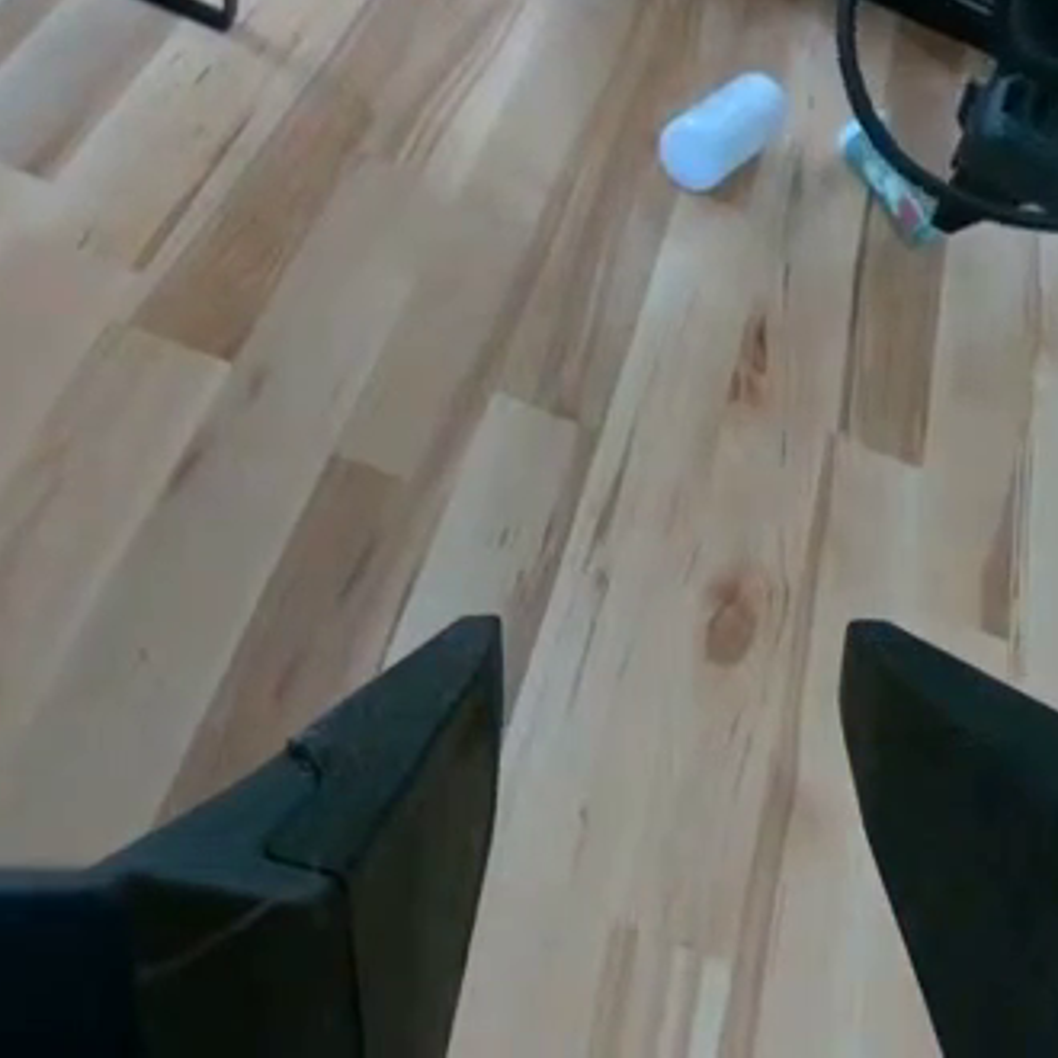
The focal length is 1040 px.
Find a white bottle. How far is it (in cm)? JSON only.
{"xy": [713, 139], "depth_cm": 45.6}
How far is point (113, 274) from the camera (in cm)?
36.7
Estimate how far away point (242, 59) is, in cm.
43.3
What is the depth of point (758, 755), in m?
0.350
